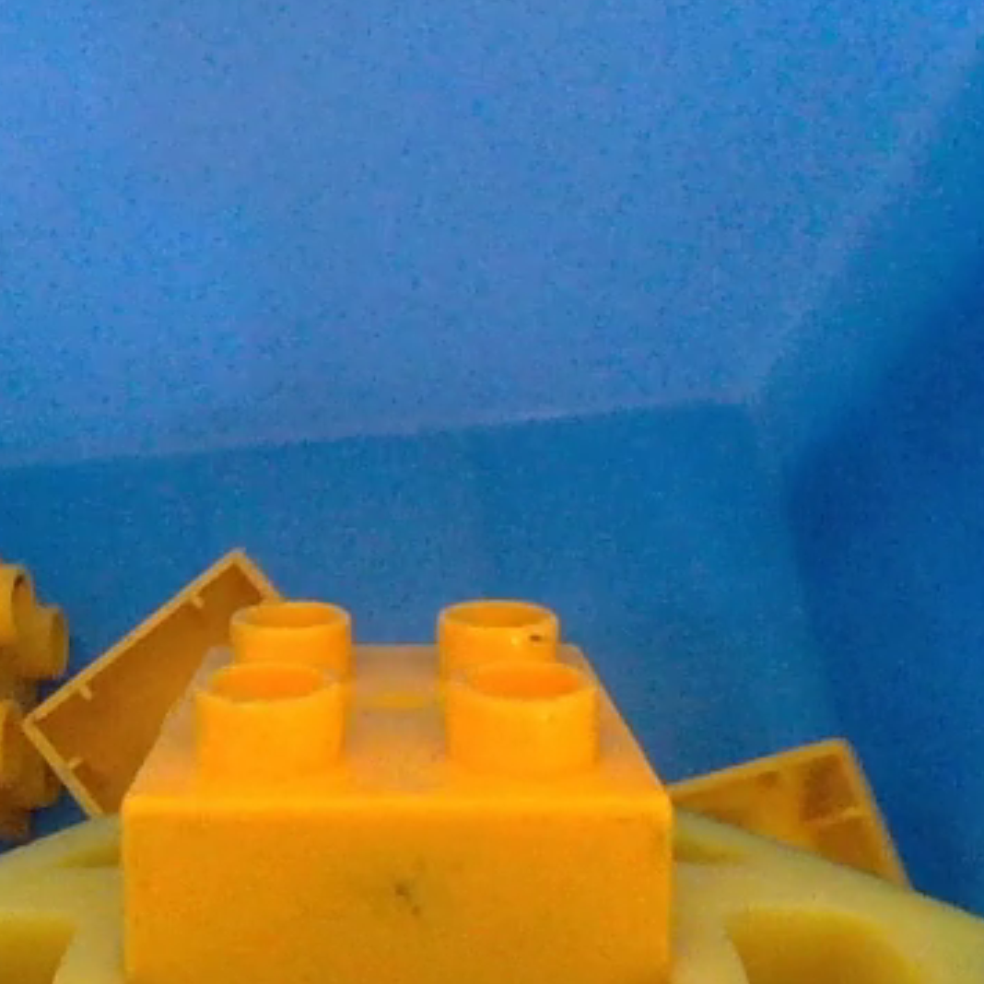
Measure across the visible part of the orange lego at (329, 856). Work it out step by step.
Physical span: about 2.7 cm
Endpoints: (125, 856), (670, 856)
Apparent span = 670 - 125 = 545 px
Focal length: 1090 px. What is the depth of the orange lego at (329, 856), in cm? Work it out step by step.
Depth = focal length * physical span / apparent span = 1090 * 2.7 / 545 = 5.4 cm
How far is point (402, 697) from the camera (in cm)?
7.5
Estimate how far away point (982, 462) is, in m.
0.109
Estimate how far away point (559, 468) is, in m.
0.153
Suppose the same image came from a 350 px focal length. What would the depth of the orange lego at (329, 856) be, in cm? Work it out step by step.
Depth = focal length * physical span / apparent span = 350 * 2.7 / 545 = 1.7 cm
